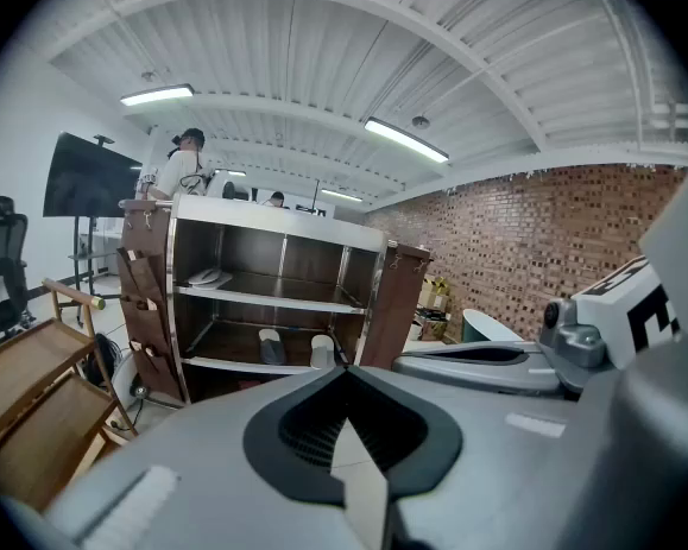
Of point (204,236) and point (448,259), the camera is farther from point (448,259).
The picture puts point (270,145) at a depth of 3.22 m.
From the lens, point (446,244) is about 2.69 m away.
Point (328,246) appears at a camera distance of 1.02 m.
